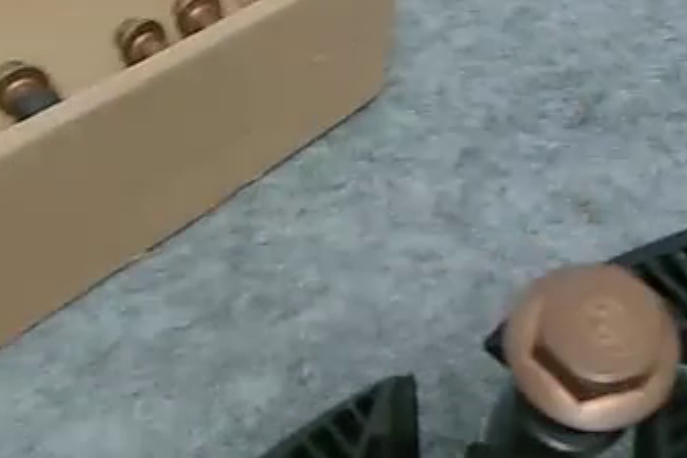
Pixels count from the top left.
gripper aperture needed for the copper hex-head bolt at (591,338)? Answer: 2.0 centimeters
